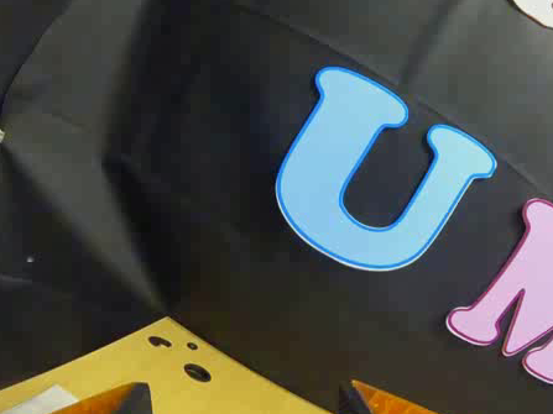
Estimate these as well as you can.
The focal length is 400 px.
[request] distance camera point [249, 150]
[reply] 63.2 cm
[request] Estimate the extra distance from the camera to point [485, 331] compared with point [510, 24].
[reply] 8.6 cm
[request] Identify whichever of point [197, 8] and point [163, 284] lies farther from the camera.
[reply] point [163, 284]
